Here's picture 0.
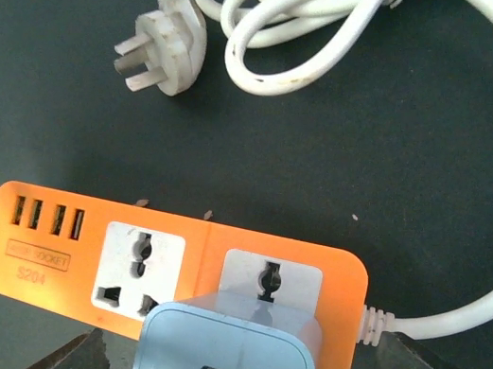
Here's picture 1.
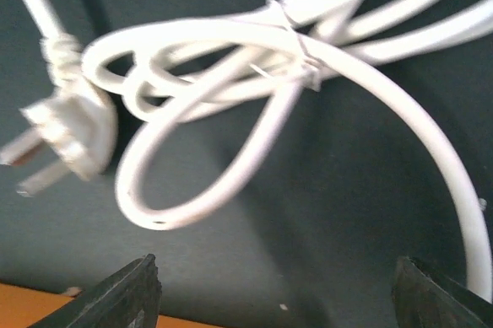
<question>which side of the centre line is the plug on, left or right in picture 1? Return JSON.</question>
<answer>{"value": "left"}</answer>
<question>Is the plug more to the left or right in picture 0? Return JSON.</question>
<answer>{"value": "left"}</answer>
